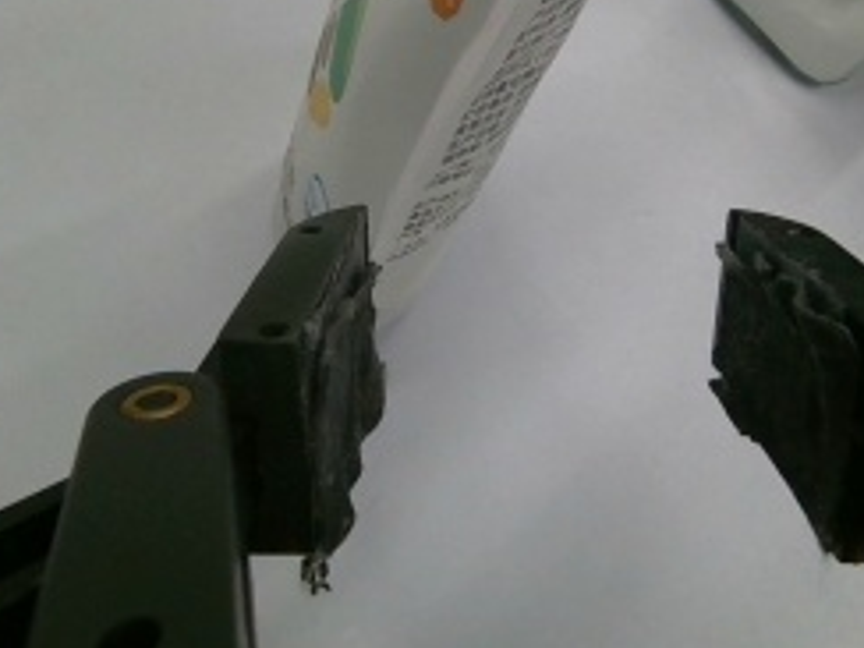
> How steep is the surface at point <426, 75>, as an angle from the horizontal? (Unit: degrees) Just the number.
74
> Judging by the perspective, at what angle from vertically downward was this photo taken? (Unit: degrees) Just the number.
28
